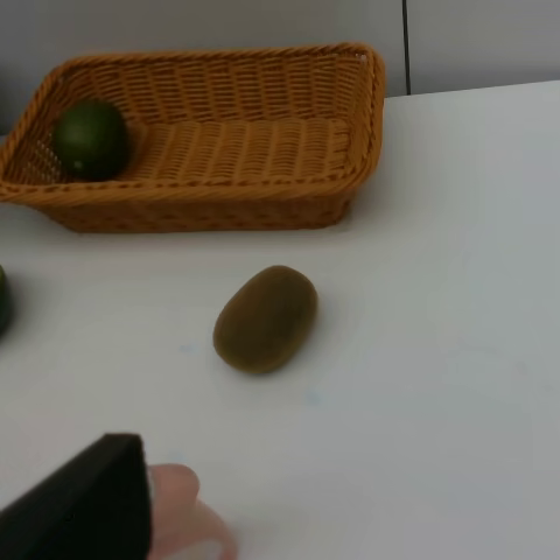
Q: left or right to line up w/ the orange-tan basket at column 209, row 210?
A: left
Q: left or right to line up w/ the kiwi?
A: left
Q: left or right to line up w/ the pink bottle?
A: left
